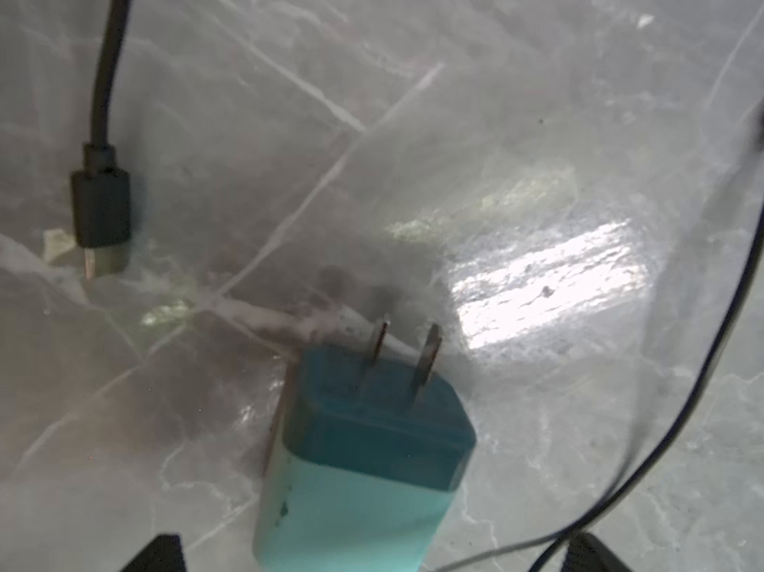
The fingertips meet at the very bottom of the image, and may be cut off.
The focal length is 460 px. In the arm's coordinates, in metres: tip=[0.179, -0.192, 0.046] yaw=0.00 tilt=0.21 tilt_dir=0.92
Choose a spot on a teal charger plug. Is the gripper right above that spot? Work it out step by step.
Teal charger plug: pixel (371, 448)
Spot straight below the gripper: (373, 526)
Error right in the picture ≈ -0.001 m
Error up in the picture ≈ 0.020 m
Picture right, in the arm's axes = (cos(yaw), sin(yaw)) = (cos(0.00), sin(0.00)) = (1.000, 0.000)
Picture up, in the arm's axes = (-sin(yaw), cos(yaw)) = (0.000, 1.000)
Move = error right * picture right + error up * picture up = -0.001 * (1.000, 0.000) + 0.020 * (0.000, 1.000) = (-0.001, 0.020) m
New position = tip + move = (0.179, -0.192) + (-0.001, 0.020) = (0.178, -0.172) m
Distance to move = sqrt((-0.001)^2 + 0.020^2) = 0.02002 m
Lined up (within 0.02 m)? 0.02002 >= 0.02, so no
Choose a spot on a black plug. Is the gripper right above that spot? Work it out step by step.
Black plug: pixel (99, 187)
Spot straight below the gripper: (373, 526)
Error right in the picture ≈ -0.052 m
Error up in the picture ≈ 0.069 m
Picture right, in the arm's axes = (cos(yaw), sin(yaw)) = (cos(0.00), sin(0.00)) = (1.000, 0.000)
Picture up, in the arm's axes = (-sin(yaw), cos(yaw)) = (0.000, 1.000)
Move = error right * picture right + error up * picture up = -0.052 * (1.000, 0.000) + 0.069 * (0.000, 1.000) = (-0.052, 0.069) m
New position = tip + move = (0.179, -0.192) + (-0.052, 0.069) = (0.127, -0.123) m
Distance to move = sqrt((-0.052)^2 + 0.069^2) = 0.086 m
Lined up (within 0.02 m)? 0.086 >= 0.02, so no
